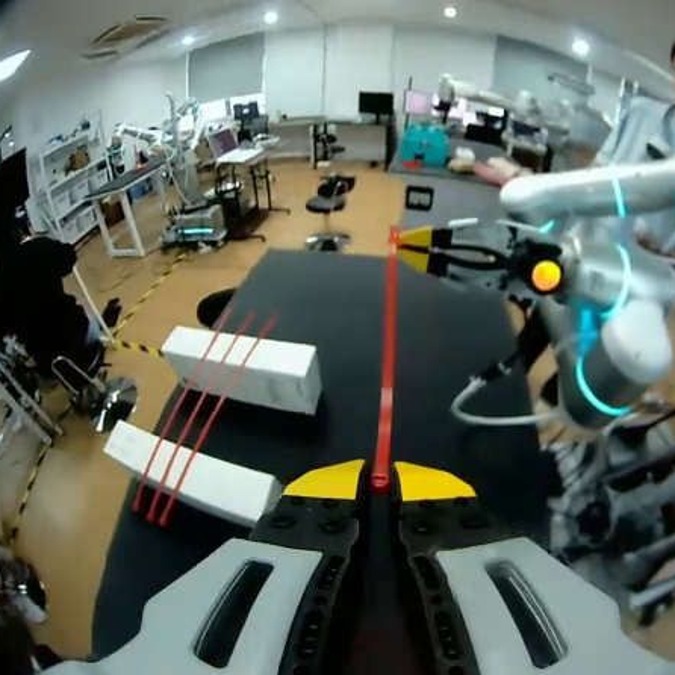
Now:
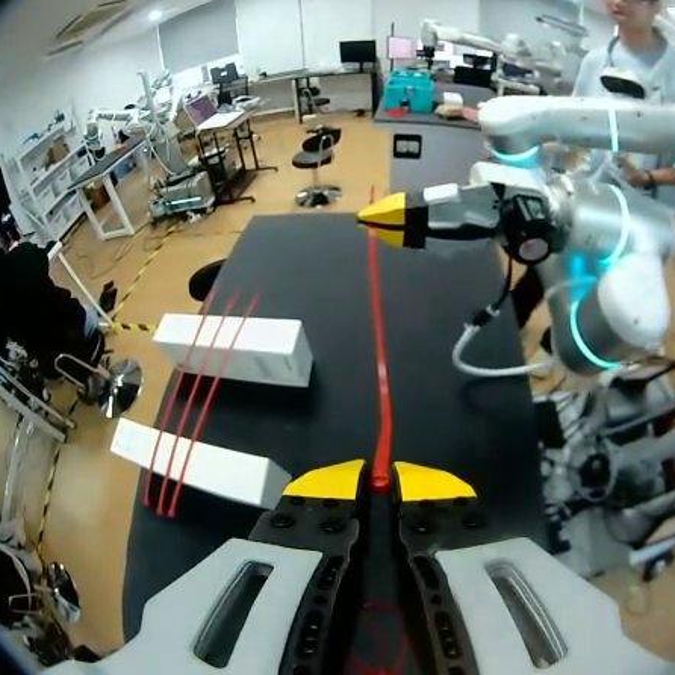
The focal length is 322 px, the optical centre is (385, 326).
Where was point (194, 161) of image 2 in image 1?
[210, 193]
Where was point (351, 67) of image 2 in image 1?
[368, 118]
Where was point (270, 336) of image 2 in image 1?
[283, 359]
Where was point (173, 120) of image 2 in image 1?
[194, 149]
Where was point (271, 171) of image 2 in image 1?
[283, 213]
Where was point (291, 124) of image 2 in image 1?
[305, 170]
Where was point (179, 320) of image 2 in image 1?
[190, 333]
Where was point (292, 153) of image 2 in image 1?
[306, 197]
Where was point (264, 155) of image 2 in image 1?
[277, 196]
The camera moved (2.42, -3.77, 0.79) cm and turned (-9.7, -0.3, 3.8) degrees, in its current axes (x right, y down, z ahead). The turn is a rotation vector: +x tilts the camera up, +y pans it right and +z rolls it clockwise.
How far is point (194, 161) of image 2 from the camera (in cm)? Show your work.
Match in image 1: (210, 193)
Lens distortion: too large to triangulate
Depth: about 237.3 cm
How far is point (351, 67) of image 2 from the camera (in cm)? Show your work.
Match in image 1: (368, 118)
Lens distortion: too large to triangulate
Depth: about 339.8 cm
